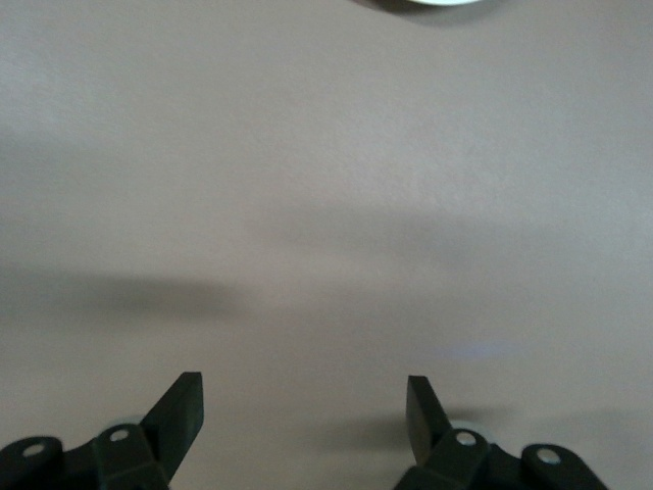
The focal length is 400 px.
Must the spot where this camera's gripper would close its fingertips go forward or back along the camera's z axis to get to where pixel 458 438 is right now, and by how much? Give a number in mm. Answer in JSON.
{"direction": "back", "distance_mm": 56}

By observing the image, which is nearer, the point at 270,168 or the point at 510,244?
the point at 270,168

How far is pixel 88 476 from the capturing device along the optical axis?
0.329 ft

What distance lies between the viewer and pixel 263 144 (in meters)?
0.261

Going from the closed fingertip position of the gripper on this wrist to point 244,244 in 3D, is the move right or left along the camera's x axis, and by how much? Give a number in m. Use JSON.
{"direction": "left", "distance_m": 0.048}

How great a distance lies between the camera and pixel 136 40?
23.0 centimetres

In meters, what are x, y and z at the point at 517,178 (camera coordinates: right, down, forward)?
(0.151, -0.057, 0.316)

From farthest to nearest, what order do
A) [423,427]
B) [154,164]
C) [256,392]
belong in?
[256,392] → [154,164] → [423,427]

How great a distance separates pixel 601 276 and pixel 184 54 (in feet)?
1.277

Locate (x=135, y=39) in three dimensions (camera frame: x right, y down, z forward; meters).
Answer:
(-0.114, -0.123, 0.230)

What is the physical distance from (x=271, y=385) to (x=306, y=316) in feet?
0.196

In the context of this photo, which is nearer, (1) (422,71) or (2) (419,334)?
(1) (422,71)

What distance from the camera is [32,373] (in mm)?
254

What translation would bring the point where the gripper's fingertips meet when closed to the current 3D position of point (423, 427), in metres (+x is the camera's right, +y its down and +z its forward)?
(0.040, -0.006, -0.040)

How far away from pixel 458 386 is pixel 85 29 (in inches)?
14.71

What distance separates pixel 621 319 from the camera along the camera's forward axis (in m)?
0.382

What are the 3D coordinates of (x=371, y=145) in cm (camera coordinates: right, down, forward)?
(3.0, -7.3, 28.0)

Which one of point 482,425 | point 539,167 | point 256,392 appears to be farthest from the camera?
point 482,425

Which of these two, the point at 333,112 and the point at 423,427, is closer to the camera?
the point at 423,427

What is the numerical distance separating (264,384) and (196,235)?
0.406 feet

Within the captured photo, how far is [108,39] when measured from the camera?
226 mm

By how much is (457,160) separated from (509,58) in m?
0.084

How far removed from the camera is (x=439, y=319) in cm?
32.6

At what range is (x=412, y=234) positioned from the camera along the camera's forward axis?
303 mm

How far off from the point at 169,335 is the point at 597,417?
423 mm

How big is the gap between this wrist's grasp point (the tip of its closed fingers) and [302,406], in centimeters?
16.0

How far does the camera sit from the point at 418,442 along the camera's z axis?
13.1cm
